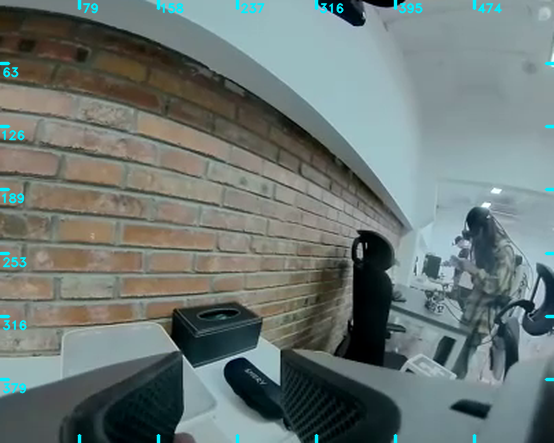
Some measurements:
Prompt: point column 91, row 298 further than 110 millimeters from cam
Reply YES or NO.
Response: YES

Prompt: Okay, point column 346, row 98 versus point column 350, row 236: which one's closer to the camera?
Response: point column 346, row 98

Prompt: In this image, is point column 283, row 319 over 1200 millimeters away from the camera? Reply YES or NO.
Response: NO

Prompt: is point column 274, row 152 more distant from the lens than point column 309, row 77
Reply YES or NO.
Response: YES

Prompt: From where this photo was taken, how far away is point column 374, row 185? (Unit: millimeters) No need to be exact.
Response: 1161

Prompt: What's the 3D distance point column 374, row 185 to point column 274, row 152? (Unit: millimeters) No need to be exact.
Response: 755

